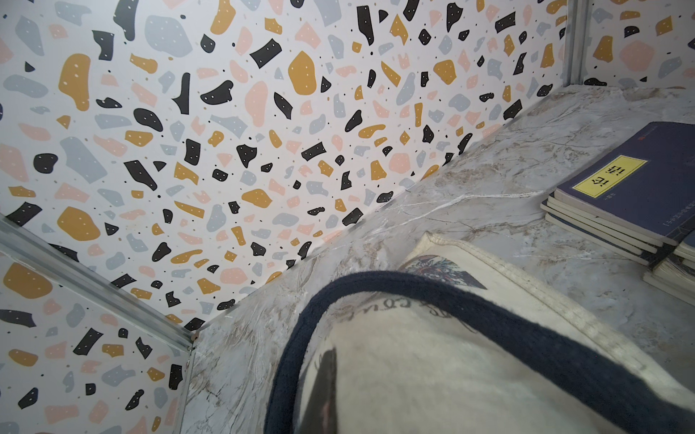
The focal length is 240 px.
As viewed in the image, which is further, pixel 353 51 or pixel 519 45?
pixel 519 45

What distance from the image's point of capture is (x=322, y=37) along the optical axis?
1.483 feet

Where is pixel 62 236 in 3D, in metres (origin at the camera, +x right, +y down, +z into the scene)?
(-0.521, 0.017, 0.452)

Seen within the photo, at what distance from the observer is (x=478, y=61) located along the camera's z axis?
0.561 m

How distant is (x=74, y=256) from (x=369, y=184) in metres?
0.624

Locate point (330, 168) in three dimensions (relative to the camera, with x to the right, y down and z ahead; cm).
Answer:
(-3.0, -12.5, 57.0)

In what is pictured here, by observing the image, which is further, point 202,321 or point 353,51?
point 202,321

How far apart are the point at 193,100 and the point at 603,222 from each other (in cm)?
65.1

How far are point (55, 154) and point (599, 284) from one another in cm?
82.4

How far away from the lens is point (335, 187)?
594 mm

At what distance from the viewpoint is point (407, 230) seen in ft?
1.728

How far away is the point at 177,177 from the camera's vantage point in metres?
0.475

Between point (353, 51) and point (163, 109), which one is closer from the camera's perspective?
point (163, 109)

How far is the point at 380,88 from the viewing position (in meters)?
0.524

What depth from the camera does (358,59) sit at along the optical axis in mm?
485

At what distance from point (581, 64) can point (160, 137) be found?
3.195ft

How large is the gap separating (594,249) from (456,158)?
355 mm

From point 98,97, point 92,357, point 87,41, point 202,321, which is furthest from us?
point 202,321

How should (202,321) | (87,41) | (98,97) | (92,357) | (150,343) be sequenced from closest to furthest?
(87,41) < (98,97) < (92,357) < (150,343) < (202,321)

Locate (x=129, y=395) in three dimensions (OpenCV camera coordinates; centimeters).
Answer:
(-41.4, 30.6, 47.0)

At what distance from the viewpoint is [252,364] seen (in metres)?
0.471

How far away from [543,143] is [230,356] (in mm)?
786

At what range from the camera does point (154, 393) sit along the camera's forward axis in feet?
1.681
